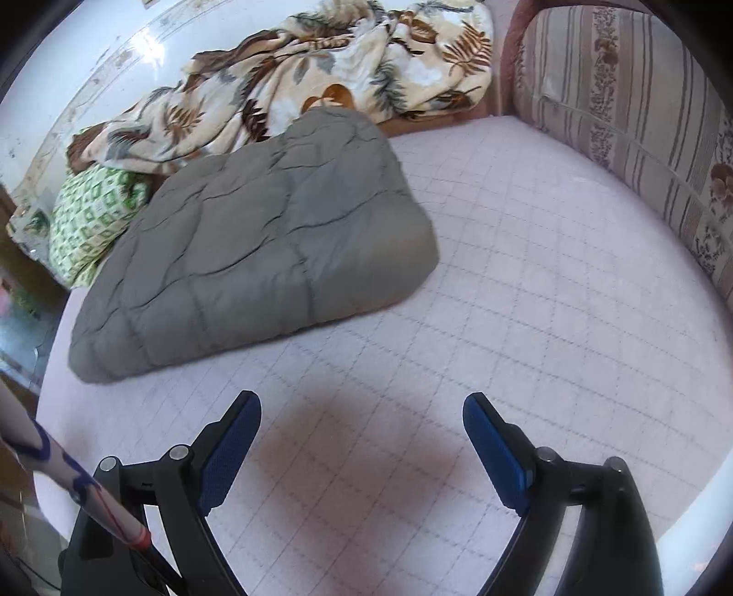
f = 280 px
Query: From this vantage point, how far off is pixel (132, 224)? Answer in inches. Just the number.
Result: 10.9
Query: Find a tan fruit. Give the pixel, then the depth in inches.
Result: not in frame
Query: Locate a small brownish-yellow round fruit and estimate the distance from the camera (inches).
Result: not visible
